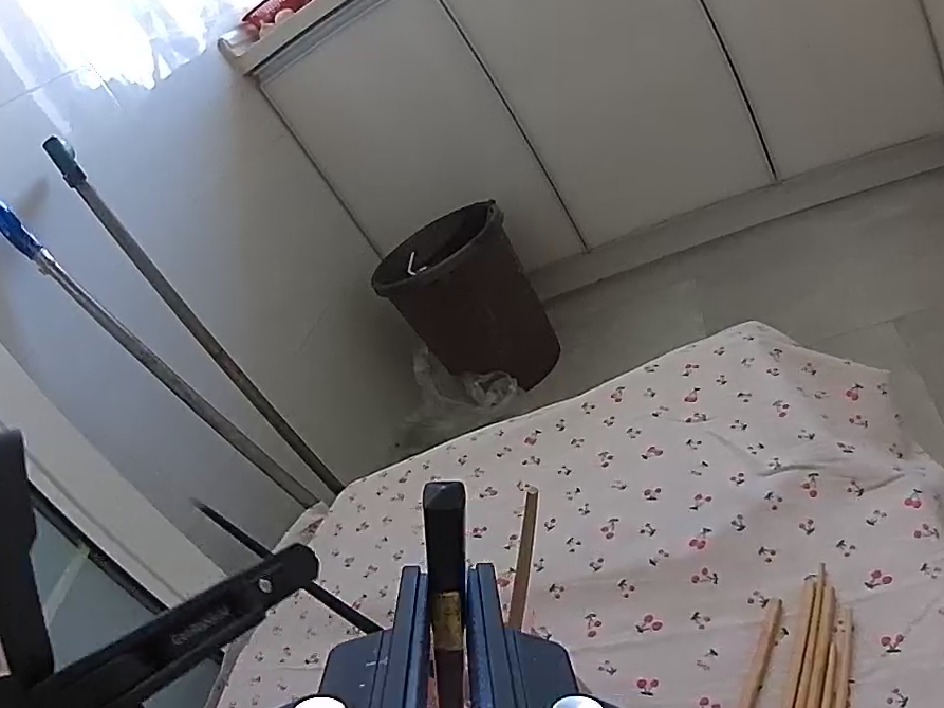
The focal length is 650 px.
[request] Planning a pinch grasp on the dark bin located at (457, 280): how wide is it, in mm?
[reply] 212 mm
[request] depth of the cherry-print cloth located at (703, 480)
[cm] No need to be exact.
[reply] 45 cm
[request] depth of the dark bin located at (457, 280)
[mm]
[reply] 1022 mm
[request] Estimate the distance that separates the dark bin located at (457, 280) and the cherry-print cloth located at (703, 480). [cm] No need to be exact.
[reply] 66 cm
